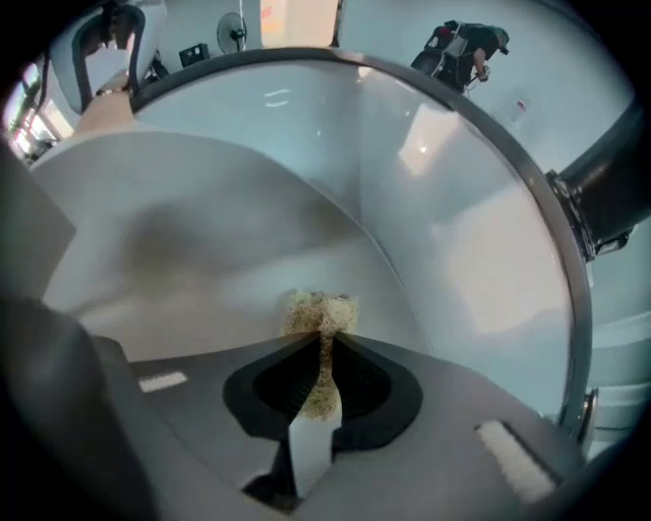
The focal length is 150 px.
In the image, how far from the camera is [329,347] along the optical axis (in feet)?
0.32
